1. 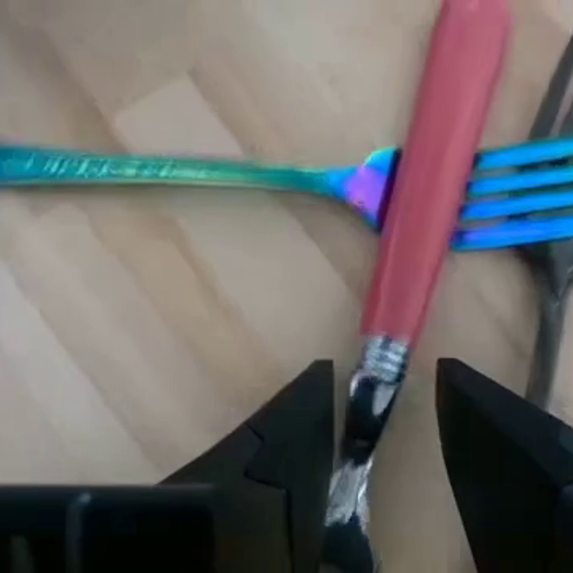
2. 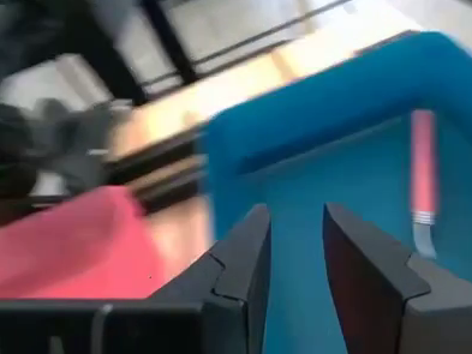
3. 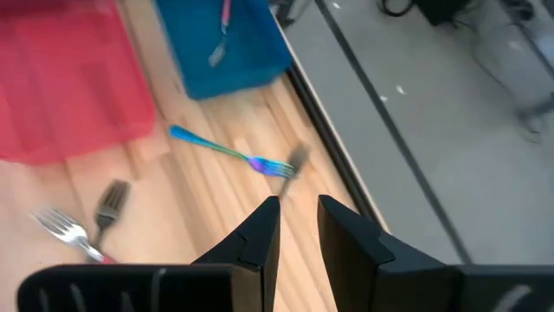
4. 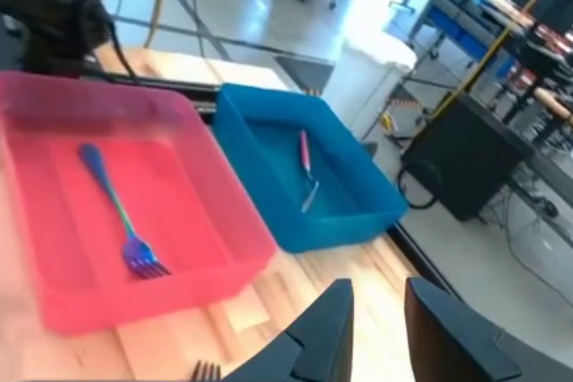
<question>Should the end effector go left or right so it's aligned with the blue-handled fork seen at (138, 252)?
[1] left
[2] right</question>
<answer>1</answer>
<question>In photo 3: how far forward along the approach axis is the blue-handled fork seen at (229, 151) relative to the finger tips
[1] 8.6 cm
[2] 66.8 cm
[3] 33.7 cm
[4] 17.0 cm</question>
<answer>3</answer>
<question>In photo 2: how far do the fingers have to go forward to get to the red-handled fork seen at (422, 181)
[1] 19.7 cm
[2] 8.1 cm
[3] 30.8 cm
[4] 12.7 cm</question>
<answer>4</answer>
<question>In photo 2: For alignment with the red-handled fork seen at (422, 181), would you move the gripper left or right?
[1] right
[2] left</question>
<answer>1</answer>
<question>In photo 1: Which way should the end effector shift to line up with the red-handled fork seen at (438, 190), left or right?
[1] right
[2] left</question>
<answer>1</answer>
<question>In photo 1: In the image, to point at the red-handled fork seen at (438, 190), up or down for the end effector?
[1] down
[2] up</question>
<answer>2</answer>
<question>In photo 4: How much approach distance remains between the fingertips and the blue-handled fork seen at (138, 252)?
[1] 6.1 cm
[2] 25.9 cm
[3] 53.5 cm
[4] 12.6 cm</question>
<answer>2</answer>
